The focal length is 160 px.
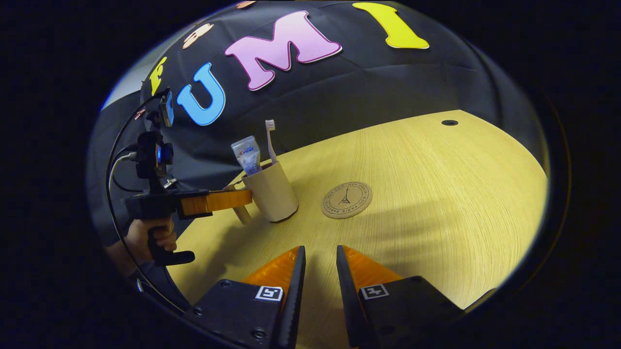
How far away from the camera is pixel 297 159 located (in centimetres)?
52.8

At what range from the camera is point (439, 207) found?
141 millimetres

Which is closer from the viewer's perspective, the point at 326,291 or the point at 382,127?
the point at 326,291

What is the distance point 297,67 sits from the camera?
0.377 metres

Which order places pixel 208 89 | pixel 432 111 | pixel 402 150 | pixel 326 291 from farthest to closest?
pixel 208 89 > pixel 432 111 > pixel 402 150 > pixel 326 291

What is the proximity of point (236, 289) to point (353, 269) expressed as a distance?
8.4 cm

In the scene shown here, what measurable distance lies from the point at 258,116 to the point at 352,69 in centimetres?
39.7

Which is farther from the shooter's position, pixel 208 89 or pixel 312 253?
pixel 208 89

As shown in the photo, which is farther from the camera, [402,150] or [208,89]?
[208,89]

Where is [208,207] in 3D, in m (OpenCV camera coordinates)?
(-0.133, 0.040, 0.167)

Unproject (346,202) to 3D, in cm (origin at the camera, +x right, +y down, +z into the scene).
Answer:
(5.5, 4.0, 23.8)

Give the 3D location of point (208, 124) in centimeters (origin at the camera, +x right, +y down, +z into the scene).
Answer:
(-48.8, -29.7, 58.4)

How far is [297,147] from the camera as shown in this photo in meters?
0.632

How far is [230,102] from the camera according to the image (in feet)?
1.635

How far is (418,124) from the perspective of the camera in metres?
0.352

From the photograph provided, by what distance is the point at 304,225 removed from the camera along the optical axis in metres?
0.236

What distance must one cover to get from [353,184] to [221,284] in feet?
0.818

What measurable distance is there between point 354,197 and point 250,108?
1.768 feet

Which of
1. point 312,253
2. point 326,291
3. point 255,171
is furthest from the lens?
point 255,171

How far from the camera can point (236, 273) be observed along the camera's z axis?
0.631 feet

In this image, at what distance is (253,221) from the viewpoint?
0.310 meters

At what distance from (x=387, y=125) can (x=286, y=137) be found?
0.383 metres

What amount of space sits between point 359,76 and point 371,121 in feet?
0.616
